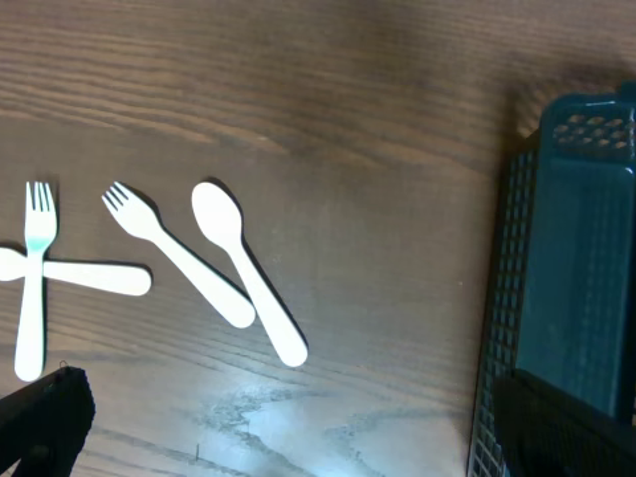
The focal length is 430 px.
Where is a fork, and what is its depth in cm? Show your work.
Location: (133, 212)
Edges: (109, 190), (249, 324)
Size in pixels = sqrt((249 - 109)**2 + (324 - 190)**2) = 194 px
Actual size ~ 15.9 cm
Distance from the camera = focal length * actual size / size in pixels = 430 * 15.9 / 194 = 35.2 cm
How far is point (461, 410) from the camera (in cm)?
33.1
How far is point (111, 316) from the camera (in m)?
0.351
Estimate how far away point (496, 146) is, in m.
0.340
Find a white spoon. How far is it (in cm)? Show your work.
Location: (216, 211)
Edges: (201, 182), (293, 366)
Size in pixels = sqrt((293 - 201)**2 + (366 - 182)**2) = 206 px
Actual size ~ 16.3 cm
Distance from the camera = focal length * actual size / size in pixels = 430 * 16.3 / 206 = 34.0 cm
